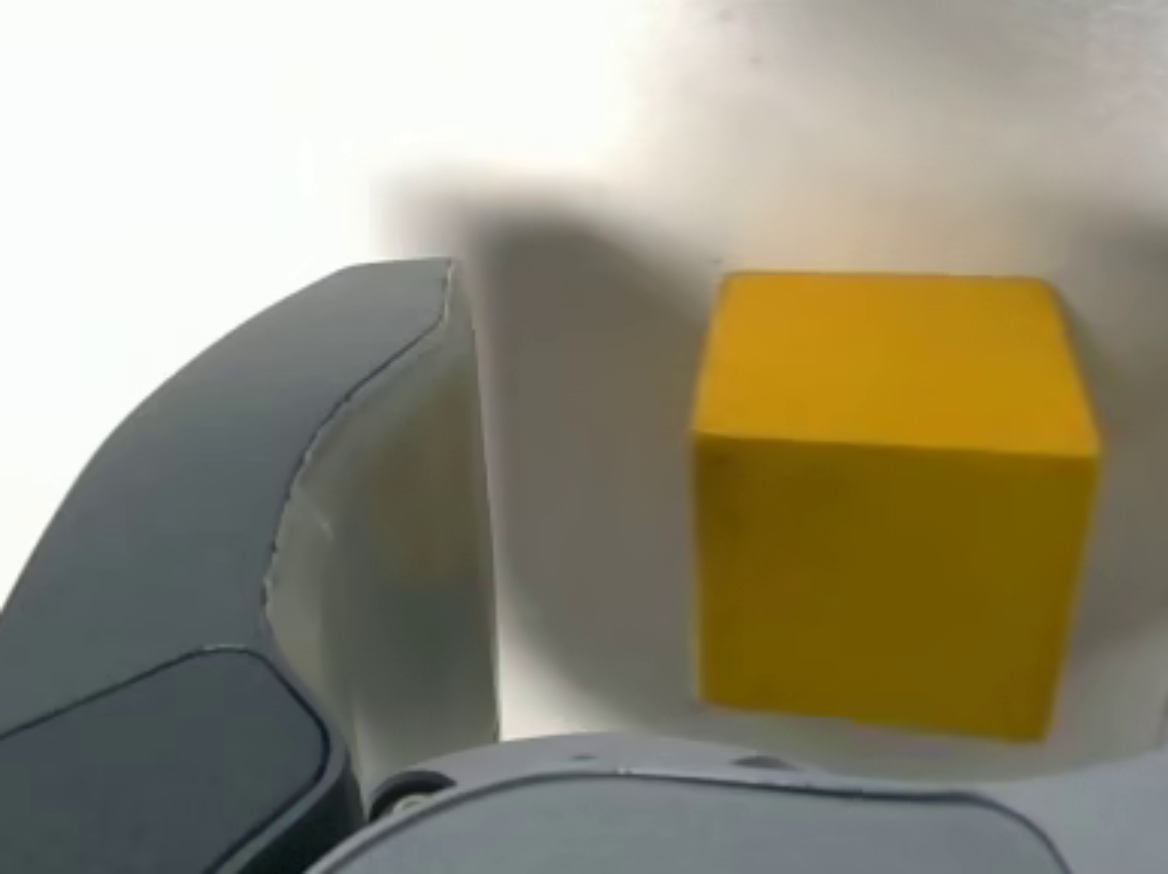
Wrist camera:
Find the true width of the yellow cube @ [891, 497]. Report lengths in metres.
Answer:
0.038 metres
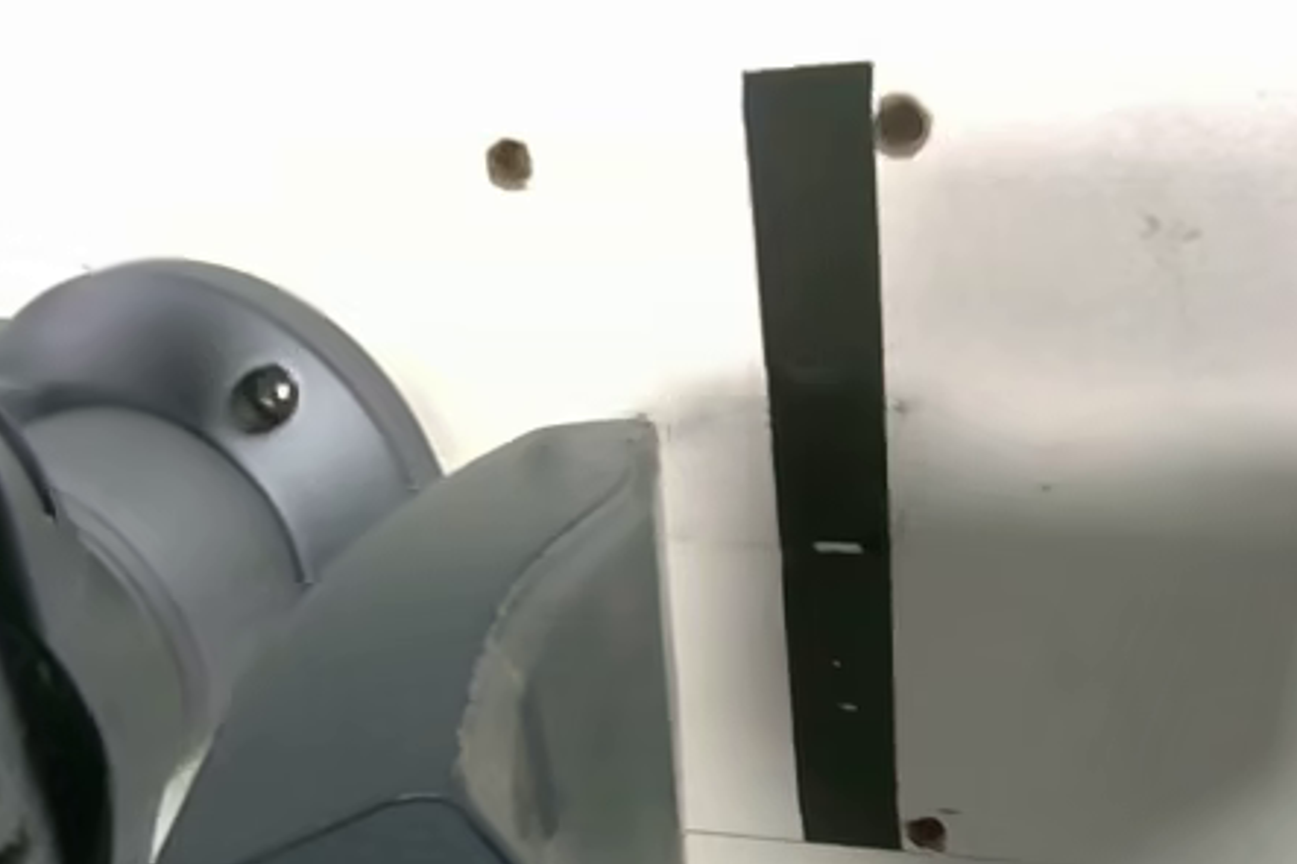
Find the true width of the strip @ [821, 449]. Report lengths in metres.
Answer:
0.019 metres
